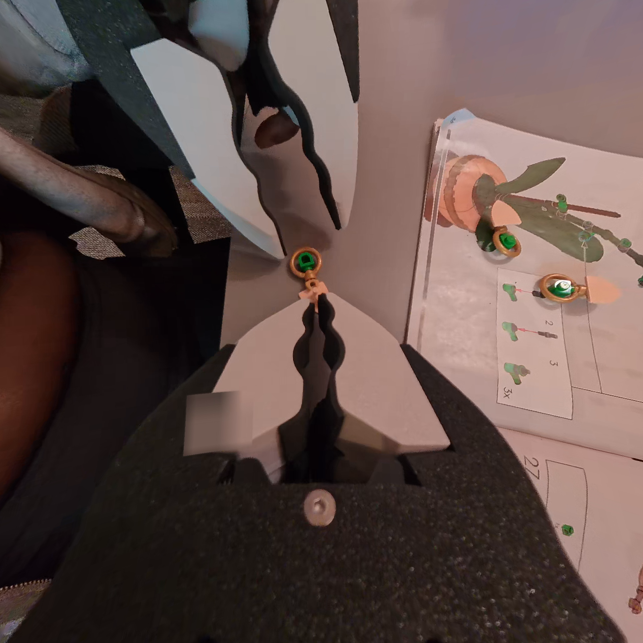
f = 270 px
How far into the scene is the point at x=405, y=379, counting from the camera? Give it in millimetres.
Approximately 81 mm.
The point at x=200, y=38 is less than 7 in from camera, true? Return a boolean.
True
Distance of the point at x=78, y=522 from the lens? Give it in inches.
Approximately 7.2 in.
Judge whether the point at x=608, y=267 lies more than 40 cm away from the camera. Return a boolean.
False
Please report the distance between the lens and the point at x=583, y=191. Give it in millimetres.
Approximately 179 mm.
